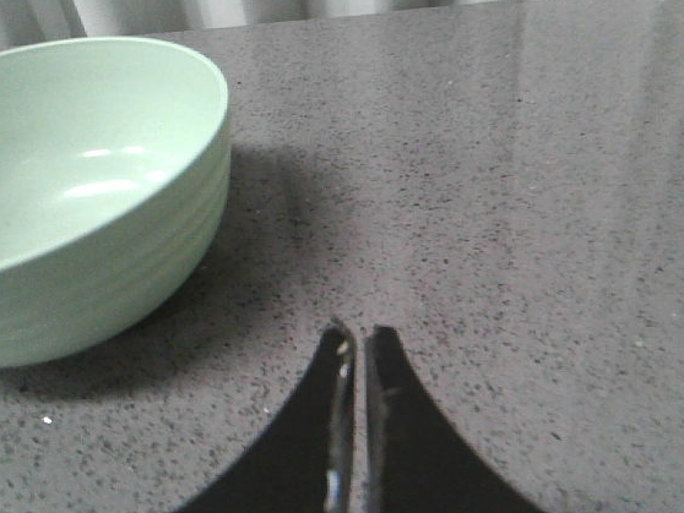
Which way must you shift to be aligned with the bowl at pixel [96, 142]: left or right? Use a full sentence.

The bowl at pixel [96, 142] is positioned to the gripper's left.

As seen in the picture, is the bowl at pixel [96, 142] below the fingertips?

No.

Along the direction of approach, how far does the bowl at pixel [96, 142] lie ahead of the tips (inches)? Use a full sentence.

The bowl at pixel [96, 142] lies ahead of the gripper tips, along the gripper axis, by 10.0 inches.

